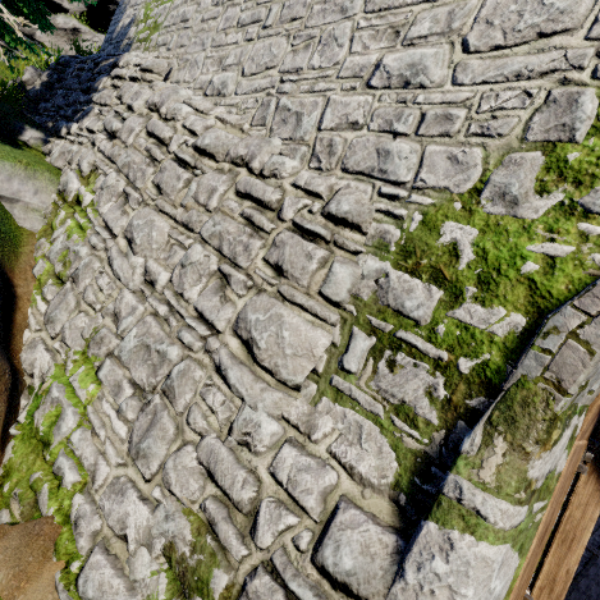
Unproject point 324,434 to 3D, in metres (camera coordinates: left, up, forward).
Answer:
(-0.19, -1.03, 3.29)

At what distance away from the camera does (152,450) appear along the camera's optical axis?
384cm

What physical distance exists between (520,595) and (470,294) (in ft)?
6.91

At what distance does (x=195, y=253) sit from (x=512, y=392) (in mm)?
3384

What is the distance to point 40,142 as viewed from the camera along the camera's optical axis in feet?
31.0

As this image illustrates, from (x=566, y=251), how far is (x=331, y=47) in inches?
136

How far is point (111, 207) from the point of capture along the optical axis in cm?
595

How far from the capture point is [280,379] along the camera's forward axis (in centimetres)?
352

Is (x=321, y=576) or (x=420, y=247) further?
(x=420, y=247)

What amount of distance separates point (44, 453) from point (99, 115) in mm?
6656

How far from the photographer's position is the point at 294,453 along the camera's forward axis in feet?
10.6

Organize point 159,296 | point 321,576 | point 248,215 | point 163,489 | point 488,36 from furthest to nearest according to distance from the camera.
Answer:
point 159,296
point 248,215
point 163,489
point 488,36
point 321,576

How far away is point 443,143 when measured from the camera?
314 cm

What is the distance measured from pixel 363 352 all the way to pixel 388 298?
466mm

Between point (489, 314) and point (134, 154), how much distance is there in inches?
219

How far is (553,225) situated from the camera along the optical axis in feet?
8.14

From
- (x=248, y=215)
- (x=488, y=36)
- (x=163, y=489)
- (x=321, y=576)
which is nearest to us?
(x=321, y=576)

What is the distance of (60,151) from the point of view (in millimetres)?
8450

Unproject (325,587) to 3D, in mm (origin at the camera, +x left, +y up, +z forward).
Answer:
(-166, -1785, 2738)

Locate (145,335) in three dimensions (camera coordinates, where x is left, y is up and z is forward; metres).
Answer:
(1.68, -0.37, 4.56)

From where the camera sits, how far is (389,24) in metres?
3.82

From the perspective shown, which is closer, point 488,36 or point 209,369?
point 488,36

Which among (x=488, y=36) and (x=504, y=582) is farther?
(x=488, y=36)
